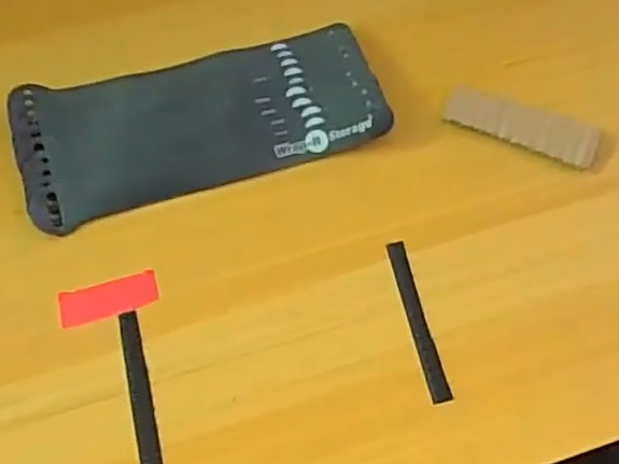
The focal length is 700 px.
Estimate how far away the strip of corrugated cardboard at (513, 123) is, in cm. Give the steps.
Edges: (447, 99), (598, 152)
Actual size: about 9.0 cm
Size in the image = sqrt((598 - 447)^2 + (152 - 99)^2) = 160 px
Distance from the camera = focal length * actual size / size in the image = 700 * 9.0 / 160 = 39.4 cm
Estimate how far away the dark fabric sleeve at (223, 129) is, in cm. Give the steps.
Edges: (18, 167), (379, 83)
Actual size: about 20.8 cm
Size in the image = sqrt((379 - 18)^2 + (167 - 83)^2) = 371 px
Distance from the camera = focal length * actual size / size in the image = 700 * 20.8 / 371 = 39.2 cm
